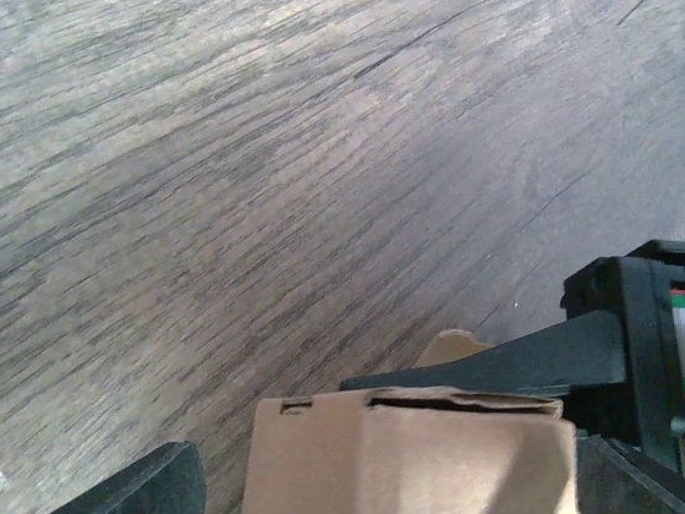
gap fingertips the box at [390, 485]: 0.6 centimeters
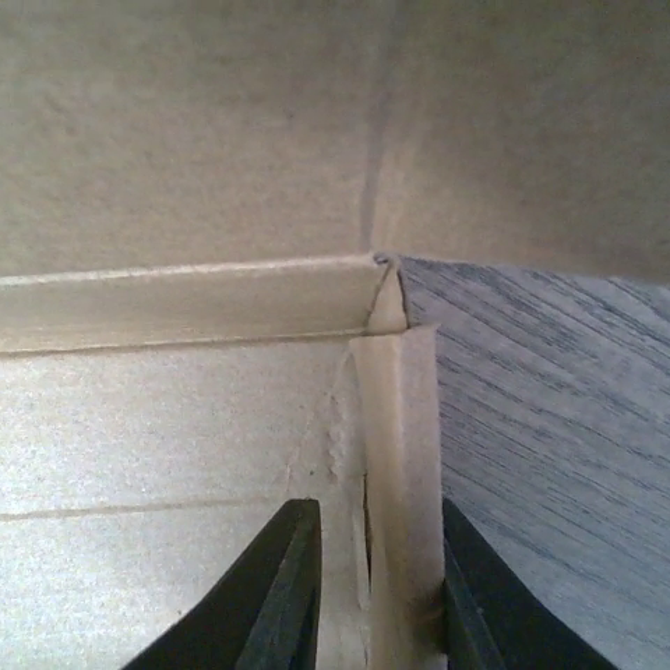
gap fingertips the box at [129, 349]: 6.5 centimeters
